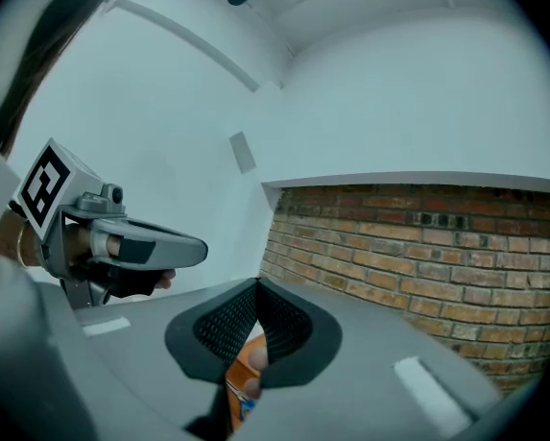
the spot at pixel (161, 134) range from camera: 514 millimetres
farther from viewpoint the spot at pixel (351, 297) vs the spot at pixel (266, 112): The spot at pixel (266, 112)
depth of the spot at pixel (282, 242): 780 millimetres
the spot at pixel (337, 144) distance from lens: 533 millimetres
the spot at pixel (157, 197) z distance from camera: 551 millimetres
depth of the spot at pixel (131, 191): 463 millimetres
